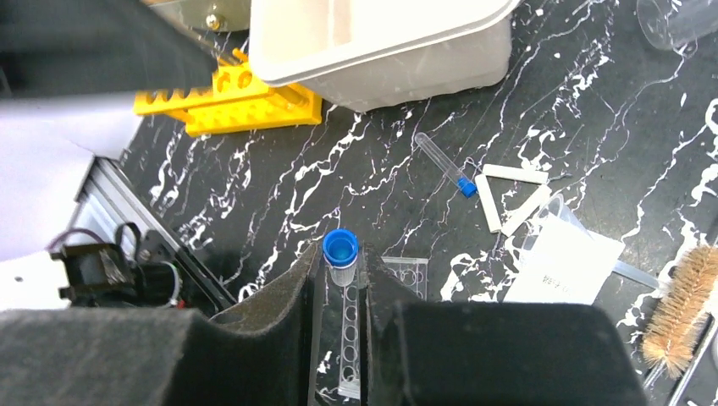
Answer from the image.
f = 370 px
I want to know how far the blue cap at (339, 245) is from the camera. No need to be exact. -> about 13 centimetres
